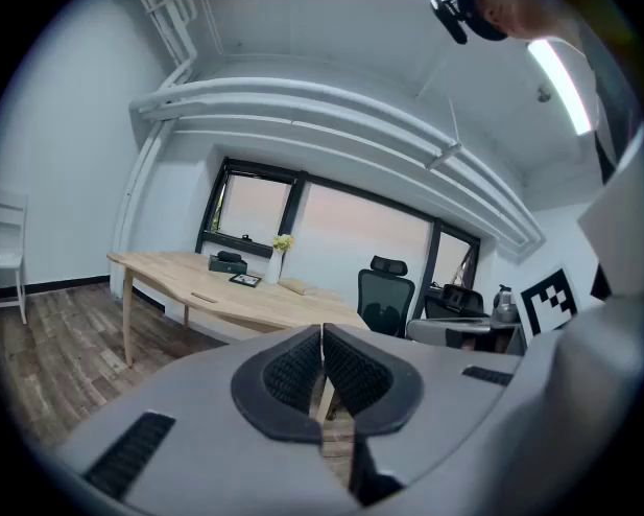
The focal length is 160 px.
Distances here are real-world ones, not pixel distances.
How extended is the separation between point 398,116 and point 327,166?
2.358 ft

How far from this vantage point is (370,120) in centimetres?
86.9

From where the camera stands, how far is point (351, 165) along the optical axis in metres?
1.27

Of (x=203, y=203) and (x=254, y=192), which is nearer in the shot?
(x=203, y=203)

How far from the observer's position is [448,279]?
1.93 m

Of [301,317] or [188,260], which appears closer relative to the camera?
[301,317]

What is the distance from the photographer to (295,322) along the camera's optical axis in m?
0.56

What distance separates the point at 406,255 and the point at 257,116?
2.04 metres

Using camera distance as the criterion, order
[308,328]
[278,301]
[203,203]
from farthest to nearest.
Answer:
1. [203,203]
2. [278,301]
3. [308,328]

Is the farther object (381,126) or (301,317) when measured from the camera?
(381,126)

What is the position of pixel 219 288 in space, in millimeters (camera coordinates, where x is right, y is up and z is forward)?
(-465, -144, 641)

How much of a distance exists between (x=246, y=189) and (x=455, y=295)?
6.880 feet

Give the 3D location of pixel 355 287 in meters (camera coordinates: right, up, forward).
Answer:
(0.355, -0.319, 1.644)

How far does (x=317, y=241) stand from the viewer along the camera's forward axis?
1.60 meters

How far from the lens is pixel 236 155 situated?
1317mm

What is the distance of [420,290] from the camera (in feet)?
5.55

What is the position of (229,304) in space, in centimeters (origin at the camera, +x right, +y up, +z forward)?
(-34.9, -17.8, 53.4)

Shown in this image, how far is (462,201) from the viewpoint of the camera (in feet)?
4.39

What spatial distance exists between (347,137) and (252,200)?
115.4 centimetres

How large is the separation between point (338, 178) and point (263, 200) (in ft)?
2.74

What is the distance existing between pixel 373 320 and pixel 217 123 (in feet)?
7.56

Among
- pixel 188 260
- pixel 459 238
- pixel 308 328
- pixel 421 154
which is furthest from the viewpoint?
pixel 459 238

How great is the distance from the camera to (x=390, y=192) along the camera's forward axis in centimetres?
146.3
